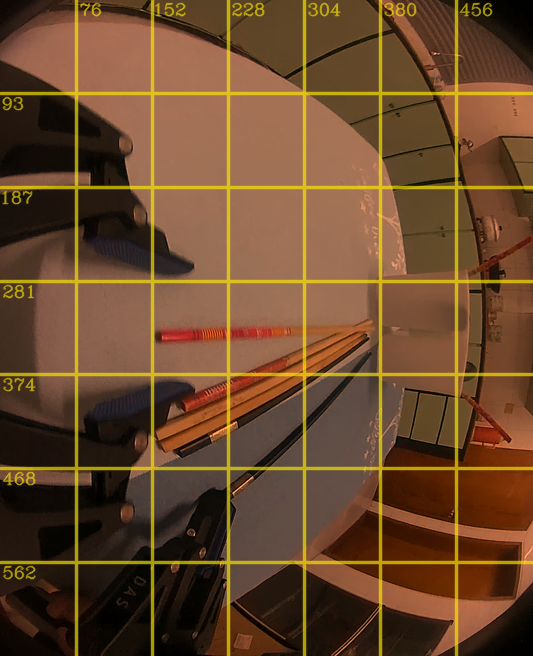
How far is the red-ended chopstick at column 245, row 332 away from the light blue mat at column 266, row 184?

10.8 centimetres

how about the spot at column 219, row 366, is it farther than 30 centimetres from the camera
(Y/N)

N

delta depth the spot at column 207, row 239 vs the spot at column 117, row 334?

2.9 centimetres

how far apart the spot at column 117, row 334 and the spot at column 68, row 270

3.8 centimetres

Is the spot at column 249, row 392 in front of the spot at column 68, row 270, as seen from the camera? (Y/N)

N

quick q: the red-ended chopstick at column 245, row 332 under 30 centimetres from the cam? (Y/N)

Y

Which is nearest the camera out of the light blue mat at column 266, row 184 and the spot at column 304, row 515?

the light blue mat at column 266, row 184

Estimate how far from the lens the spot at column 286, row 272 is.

17.8 centimetres

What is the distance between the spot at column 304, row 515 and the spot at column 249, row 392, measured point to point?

19.3 centimetres

